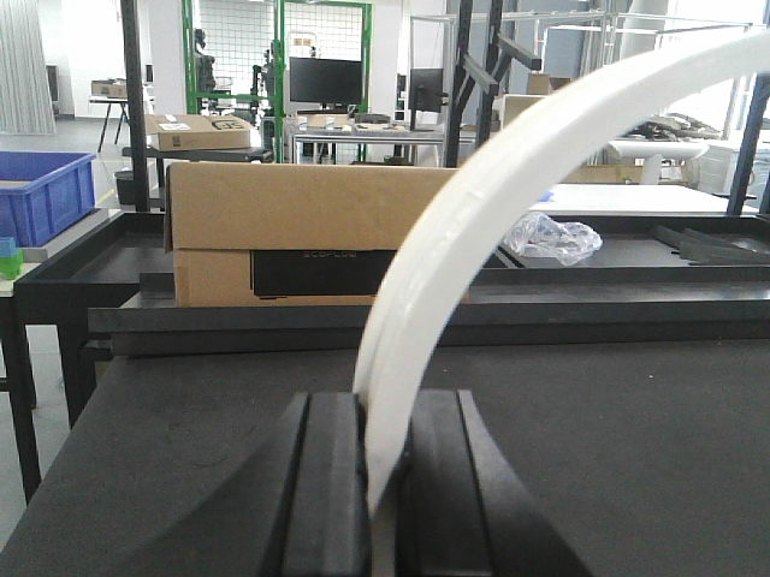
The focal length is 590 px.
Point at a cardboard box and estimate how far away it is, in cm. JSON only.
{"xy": [268, 235], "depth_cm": 89.1}
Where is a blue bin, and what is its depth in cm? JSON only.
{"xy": [54, 197], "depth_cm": 144.5}
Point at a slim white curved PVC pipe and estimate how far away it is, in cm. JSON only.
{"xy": [503, 179], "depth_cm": 8.7}
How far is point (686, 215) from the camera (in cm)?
204.6
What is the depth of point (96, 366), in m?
1.37
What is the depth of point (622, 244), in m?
1.86
